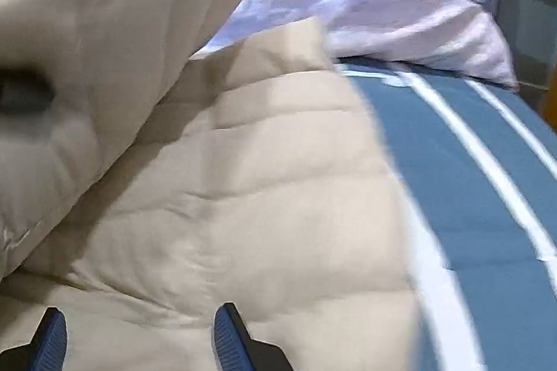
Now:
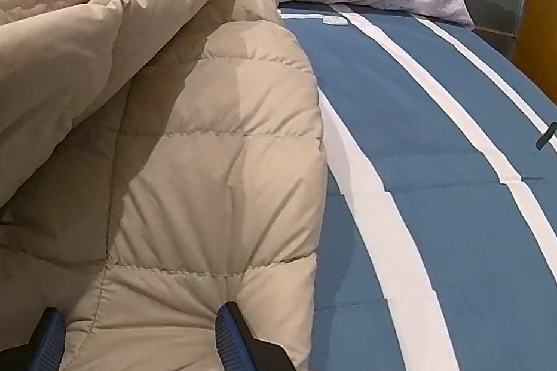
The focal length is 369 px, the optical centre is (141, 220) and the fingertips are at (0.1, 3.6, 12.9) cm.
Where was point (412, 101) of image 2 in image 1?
[464, 172]
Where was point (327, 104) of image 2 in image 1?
[394, 173]
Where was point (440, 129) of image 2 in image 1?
[489, 202]
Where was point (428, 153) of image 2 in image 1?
[480, 229]
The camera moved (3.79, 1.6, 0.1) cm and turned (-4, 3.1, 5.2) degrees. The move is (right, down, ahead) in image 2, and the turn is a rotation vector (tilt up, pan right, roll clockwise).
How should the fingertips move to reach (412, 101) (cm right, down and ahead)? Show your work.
Same point in image 1: (464, 172)
Lens distortion: too large to triangulate
Depth by eye ~ 21.3 cm
Right of the camera ~ 20.5 cm
Down from the camera ~ -9.0 cm
Offset = (right, down, depth) - fingertips = (20.5, -9.0, 21.3) - (0.1, 3.6, 12.9) = (20.4, -12.6, 8.4) cm
Between the fingers? no
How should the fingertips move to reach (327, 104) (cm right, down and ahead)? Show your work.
Same point in image 1: (394, 173)
Lens distortion: too large to triangulate
Depth by eye ~ 22.3 cm
Right of the camera ~ 12.9 cm
Down from the camera ~ -8.1 cm
Offset = (right, down, depth) - fingertips = (12.9, -8.1, 22.3) - (0.1, 3.6, 12.9) = (12.8, -11.7, 9.4) cm
Between the fingers? no
